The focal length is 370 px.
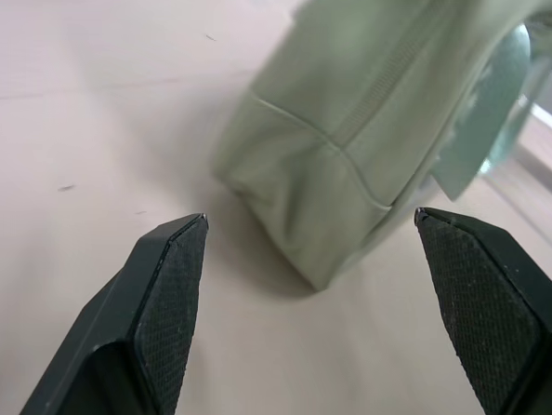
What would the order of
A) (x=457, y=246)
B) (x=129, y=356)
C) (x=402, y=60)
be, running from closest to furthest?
(x=129, y=356) < (x=457, y=246) < (x=402, y=60)

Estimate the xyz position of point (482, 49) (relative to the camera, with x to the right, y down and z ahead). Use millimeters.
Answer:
(67, -51, 116)

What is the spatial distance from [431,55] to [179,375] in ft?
0.401

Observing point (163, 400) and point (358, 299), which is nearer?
point (163, 400)

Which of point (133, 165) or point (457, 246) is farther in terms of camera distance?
point (133, 165)

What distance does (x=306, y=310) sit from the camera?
19.3 cm

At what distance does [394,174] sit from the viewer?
142mm

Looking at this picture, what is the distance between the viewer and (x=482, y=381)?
71 millimetres

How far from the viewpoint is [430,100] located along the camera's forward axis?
12.8 cm

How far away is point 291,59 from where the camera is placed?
0.150 meters

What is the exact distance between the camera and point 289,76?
0.498ft

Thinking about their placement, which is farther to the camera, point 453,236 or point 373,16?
point 373,16

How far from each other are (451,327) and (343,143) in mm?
86

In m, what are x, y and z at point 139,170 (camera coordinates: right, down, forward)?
(-0.078, -0.021, 0.212)

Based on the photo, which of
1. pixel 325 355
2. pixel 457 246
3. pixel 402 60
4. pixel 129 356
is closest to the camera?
pixel 129 356

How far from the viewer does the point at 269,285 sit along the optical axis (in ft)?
0.641

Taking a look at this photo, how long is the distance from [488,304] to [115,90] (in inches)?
10.13

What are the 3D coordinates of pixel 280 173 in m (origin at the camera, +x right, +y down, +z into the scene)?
(0.002, -0.016, 0.172)

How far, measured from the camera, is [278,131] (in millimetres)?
163

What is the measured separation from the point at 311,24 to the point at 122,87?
0.167 m

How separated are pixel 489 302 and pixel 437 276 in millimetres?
23

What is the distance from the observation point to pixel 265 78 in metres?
0.159

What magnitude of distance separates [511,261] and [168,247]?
0.067m
